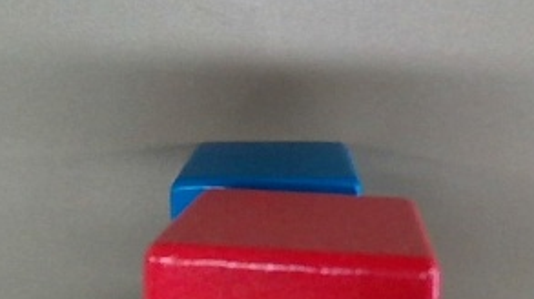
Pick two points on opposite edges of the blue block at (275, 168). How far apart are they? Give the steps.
True size ≈ 5.2 cm
Edges: (173, 182), (352, 159)
Size in the image = √((352 − 173)² + (182 − 159)²) = 180 px
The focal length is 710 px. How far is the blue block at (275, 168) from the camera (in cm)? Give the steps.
Distance = focal length × true size / size in the image = 710 × 5.2 / 180 = 20.5 cm
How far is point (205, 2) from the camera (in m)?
0.217
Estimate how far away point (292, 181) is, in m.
0.185
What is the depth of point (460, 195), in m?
0.235
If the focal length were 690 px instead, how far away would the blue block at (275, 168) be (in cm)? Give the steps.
Distance = focal length × true size / size in the image = 690 × 5.2 / 180 = 19.9 cm
